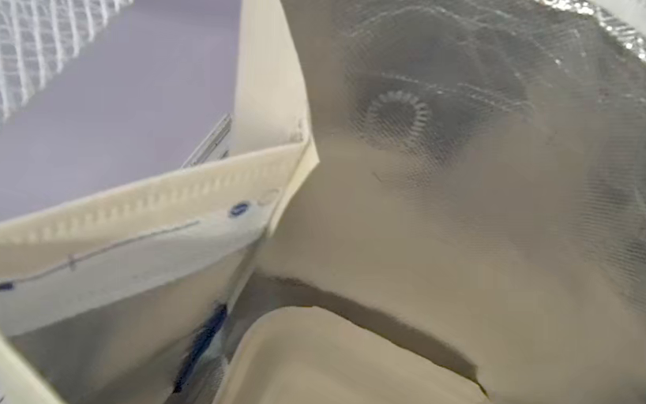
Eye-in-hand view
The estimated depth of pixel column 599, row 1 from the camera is 0.13 m.
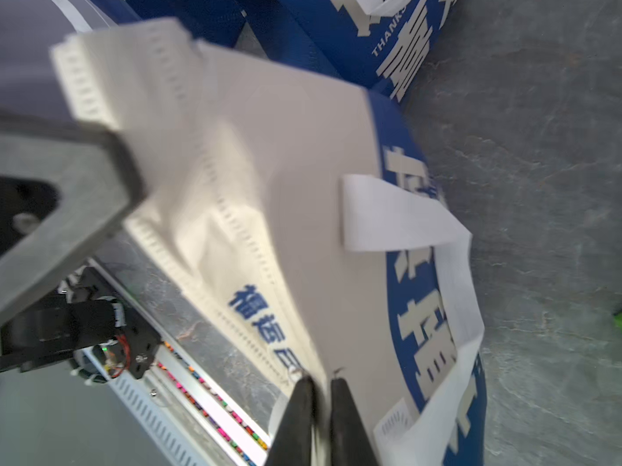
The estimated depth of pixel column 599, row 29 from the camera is 0.27 m.
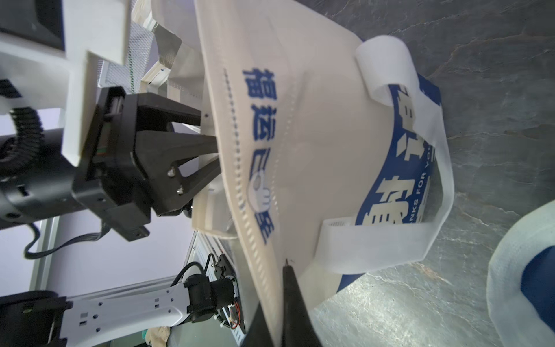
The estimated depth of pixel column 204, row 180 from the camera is 0.15 m.
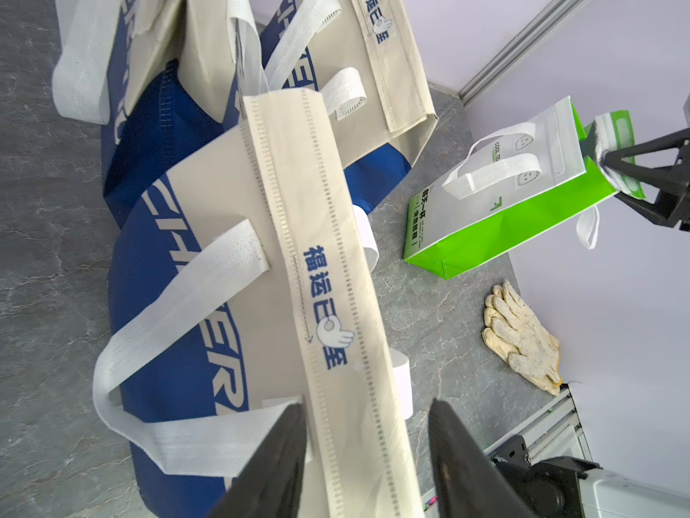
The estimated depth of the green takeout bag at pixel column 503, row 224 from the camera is 0.36 m.
